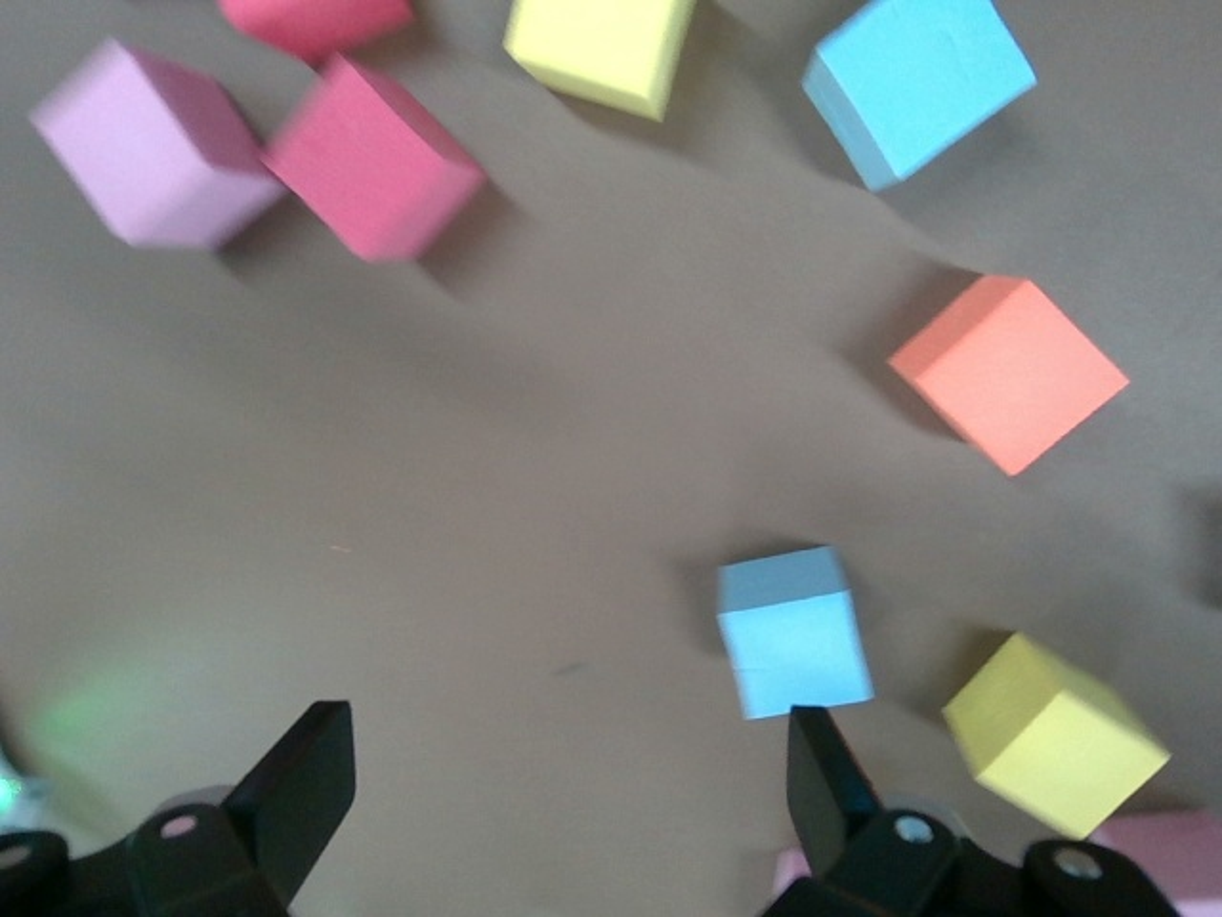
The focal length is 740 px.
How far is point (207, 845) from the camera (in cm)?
10.0
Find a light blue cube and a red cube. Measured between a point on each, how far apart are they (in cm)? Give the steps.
Light blue cube: at (795, 631), depth ≈ 35.2 cm
Red cube: at (373, 157), depth ≈ 32.1 cm
Gap in the image plane ≈ 28.7 cm
Depth gap = 35.2 - 32.1 = 3.1 cm
Straight-line distance = √(gap in the image plane² + depth gap²) = √(28.7² + 3.1²) = 28.9 cm
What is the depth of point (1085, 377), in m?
0.306
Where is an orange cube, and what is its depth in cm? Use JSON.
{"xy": [1005, 373], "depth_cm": 30.9}
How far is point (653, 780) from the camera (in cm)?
46.1
